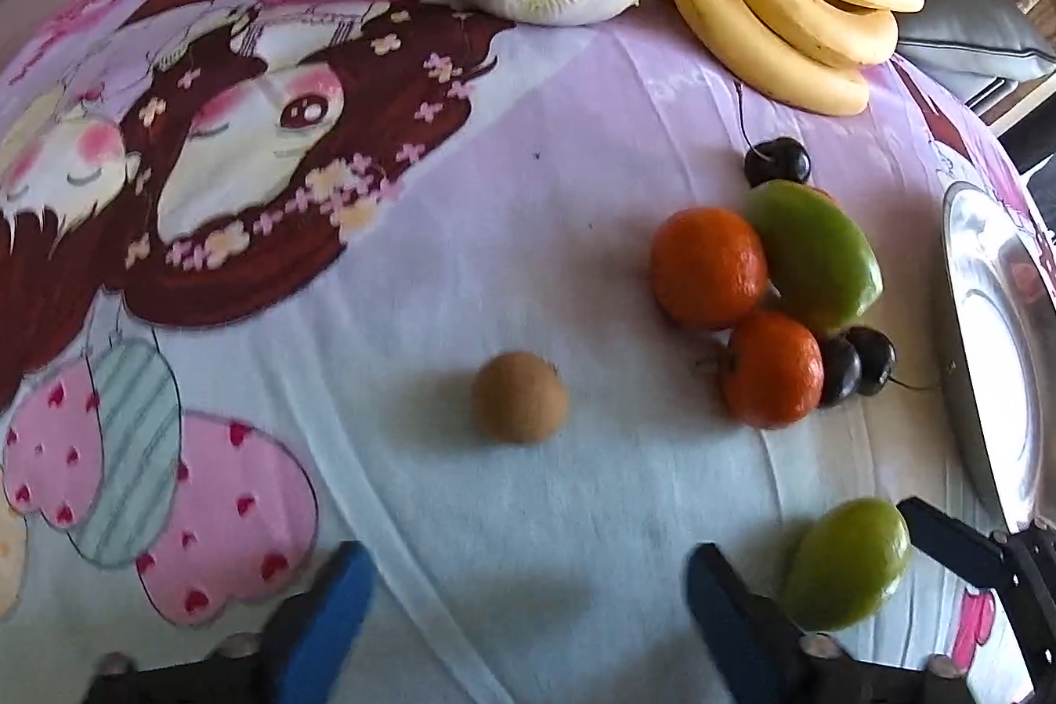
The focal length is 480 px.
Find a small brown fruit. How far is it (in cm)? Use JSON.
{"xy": [520, 398], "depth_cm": 11.7}
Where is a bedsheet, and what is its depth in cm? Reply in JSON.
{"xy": [215, 260], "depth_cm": 13.0}
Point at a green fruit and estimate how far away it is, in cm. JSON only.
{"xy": [851, 561], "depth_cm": 11.8}
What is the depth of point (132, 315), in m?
0.121
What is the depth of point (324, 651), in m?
0.081
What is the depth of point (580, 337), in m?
0.143
